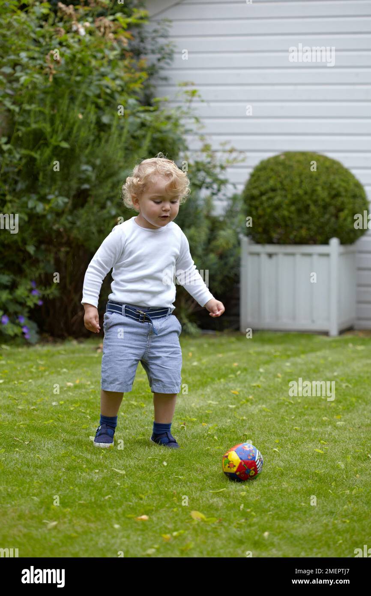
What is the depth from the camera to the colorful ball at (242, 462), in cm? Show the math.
Edges: (222, 462), (263, 462)
True size parallel to the image plane ≈ 16.8 cm
Size in the image = 263 - 222 = 41 px
Focal length ≈ 720 px
Depth = focal length × true size / size in the image = 720 × 16.8 / 41 = 295.0 cm
